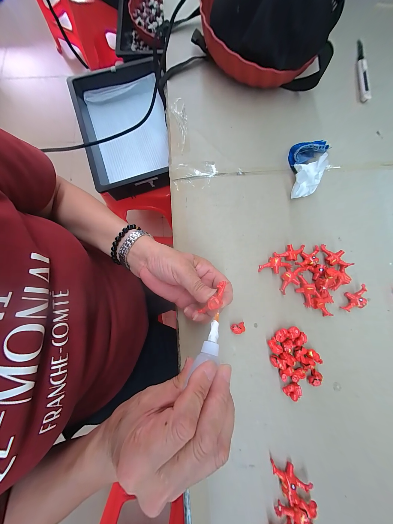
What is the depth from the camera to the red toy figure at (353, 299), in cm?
25.6
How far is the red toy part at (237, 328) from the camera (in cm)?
24.9
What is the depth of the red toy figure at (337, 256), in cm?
26.5
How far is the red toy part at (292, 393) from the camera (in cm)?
23.1
